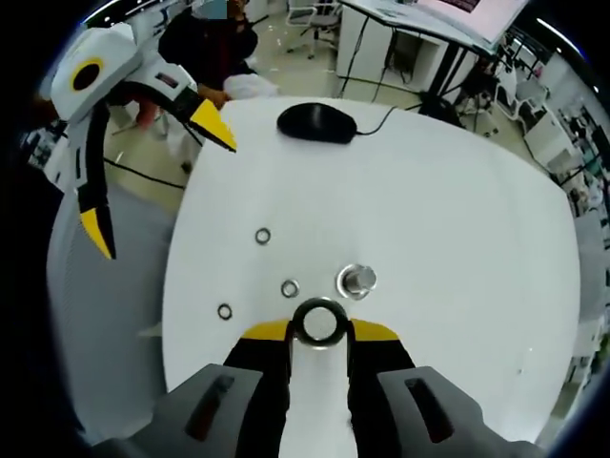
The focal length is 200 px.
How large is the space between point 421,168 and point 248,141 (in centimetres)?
25.4

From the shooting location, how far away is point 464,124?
47.40 inches

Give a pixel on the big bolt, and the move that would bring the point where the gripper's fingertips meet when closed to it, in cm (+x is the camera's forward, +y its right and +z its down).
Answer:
(357, 281), offset (1.7, 2.9, -2.7)

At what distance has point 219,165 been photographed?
0.252 meters

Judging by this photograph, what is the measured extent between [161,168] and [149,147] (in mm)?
444

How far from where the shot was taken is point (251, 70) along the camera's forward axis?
713mm

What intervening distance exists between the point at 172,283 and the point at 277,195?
0.177 m

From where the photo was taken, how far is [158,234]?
214mm

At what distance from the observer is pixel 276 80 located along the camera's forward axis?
142.9 centimetres

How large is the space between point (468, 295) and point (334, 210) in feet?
0.695

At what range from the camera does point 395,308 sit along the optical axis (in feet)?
0.650

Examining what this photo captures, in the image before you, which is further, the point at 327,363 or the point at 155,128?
the point at 155,128

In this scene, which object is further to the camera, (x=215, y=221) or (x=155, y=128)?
(x=155, y=128)

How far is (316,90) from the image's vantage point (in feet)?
4.495

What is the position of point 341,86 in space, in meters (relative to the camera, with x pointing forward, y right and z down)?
(1.394, 0.248, -1.258)

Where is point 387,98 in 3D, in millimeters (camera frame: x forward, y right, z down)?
(1342, 626, -1127)

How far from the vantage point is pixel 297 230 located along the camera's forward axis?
0.735 ft

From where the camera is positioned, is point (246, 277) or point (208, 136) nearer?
point (208, 136)

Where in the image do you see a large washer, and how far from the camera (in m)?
(319, 303), 0.132 m
